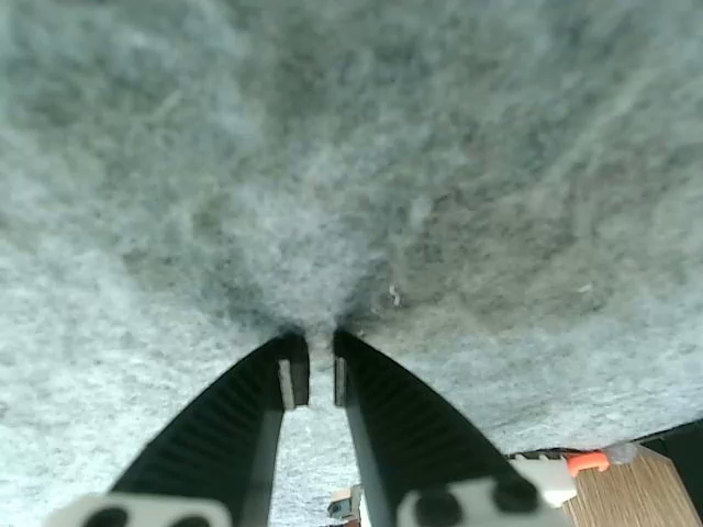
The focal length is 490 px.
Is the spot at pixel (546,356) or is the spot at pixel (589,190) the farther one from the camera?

The spot at pixel (546,356)

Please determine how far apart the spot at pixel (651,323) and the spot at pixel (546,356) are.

1.0 inches

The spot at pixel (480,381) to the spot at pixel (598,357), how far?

1.3 inches

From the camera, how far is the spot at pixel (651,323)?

4.9 inches

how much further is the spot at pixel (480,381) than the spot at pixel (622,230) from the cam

2.3 inches

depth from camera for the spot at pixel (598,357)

5.5 inches

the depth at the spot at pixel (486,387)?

5.7 inches

